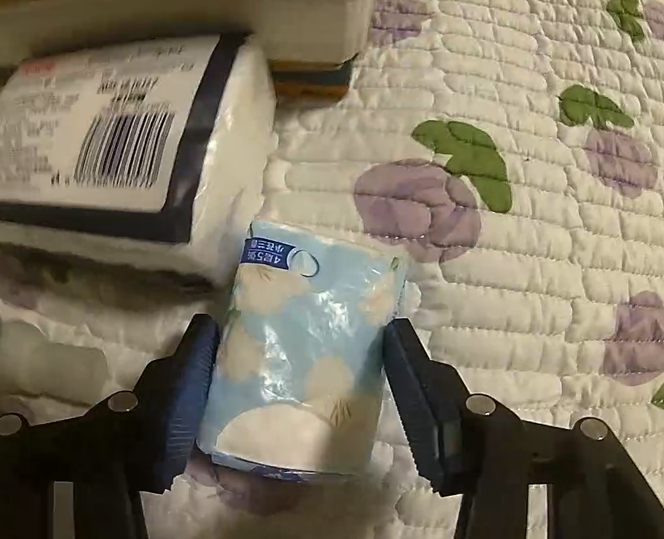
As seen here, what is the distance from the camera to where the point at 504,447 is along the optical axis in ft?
0.223

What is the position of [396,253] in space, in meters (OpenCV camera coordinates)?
(0.022, -0.005, 0.139)

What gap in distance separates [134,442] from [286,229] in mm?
75

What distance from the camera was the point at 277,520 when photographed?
11.5 cm

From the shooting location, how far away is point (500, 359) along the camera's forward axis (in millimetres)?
131

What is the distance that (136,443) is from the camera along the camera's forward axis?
6.8 centimetres

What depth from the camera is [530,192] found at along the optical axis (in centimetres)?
14.7

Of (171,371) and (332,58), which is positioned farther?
(332,58)

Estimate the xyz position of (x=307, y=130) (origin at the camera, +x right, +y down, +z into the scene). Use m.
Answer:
(-0.009, -0.056, 0.157)

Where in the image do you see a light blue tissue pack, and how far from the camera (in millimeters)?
(306, 358), 110 millimeters

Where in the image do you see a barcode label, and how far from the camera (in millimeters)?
(113,148), 96 millimeters

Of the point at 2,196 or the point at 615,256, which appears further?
the point at 615,256

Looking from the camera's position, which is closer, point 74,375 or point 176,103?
point 176,103

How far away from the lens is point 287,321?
11.1cm

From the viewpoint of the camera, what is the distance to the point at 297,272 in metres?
0.116

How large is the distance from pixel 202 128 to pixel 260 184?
44 millimetres

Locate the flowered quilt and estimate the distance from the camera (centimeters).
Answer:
(565, 240), 14.2 centimeters

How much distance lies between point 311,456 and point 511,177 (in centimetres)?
12.5

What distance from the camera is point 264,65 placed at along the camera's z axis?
126 mm

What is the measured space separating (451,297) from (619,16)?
0.676ft
